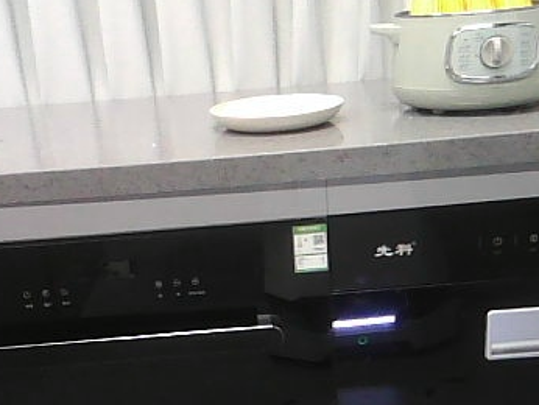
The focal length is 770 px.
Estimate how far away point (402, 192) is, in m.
0.98
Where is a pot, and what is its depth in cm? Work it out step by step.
Position in the image: (497, 58)
Endpoints: (479, 11), (487, 108)
Size in the image = √((487 − 479)² + (108 − 11)²) = 97 px
Actual size ≈ 12.3 cm
Depth = focal length × actual size ÷ size in the image = 770 × 12.3 ÷ 97 = 97.6 cm
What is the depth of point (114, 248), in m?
1.00
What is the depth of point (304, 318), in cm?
104.1
